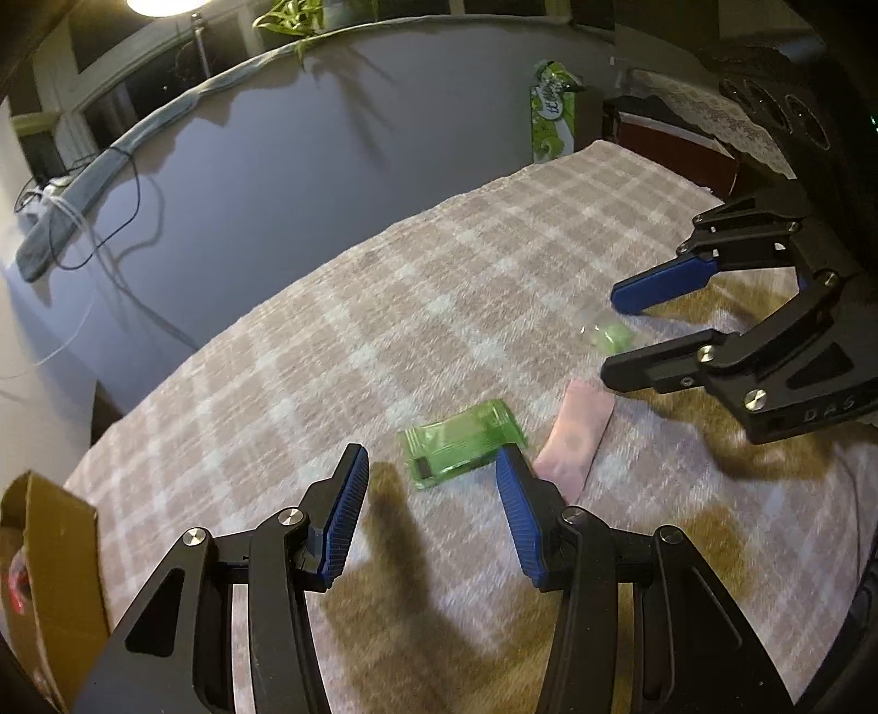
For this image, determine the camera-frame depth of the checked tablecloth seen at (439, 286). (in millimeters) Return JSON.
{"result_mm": 185}

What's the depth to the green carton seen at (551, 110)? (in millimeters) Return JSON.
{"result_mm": 575}

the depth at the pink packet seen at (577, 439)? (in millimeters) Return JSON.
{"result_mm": 120}

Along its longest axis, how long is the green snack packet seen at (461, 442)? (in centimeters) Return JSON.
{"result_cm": 4.7}

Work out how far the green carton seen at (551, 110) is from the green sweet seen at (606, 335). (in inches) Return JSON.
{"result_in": 28.7}

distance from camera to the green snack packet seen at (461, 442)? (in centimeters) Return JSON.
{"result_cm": 12.9}

